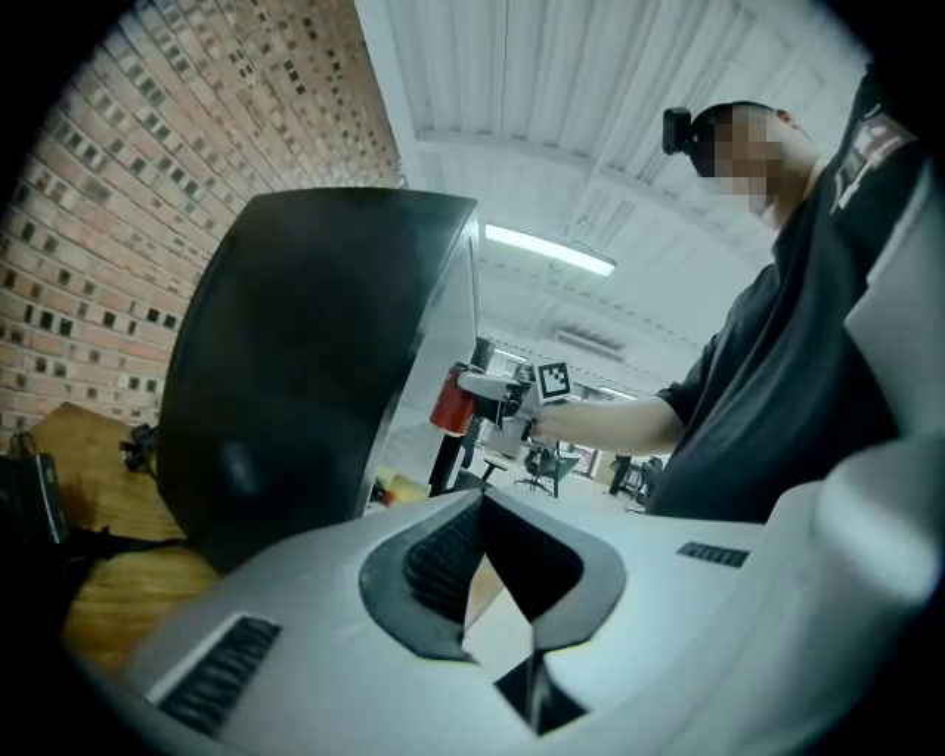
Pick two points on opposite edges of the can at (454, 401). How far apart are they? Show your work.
Physical size ~ 6.7 cm
Endpoints: (438, 395), (474, 410)
Size in the image = sqrt((474 - 438)**2 + (410 - 395)**2) = 39 px
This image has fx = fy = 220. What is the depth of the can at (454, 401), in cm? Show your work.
Depth = focal length * physical size / size in the image = 220 * 6.7 / 39 = 37.8 cm
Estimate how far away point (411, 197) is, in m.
0.193
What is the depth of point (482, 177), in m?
1.703
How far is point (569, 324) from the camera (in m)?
3.853
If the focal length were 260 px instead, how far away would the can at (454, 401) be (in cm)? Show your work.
Depth = focal length * physical size / size in the image = 260 * 6.7 / 39 = 44.7 cm
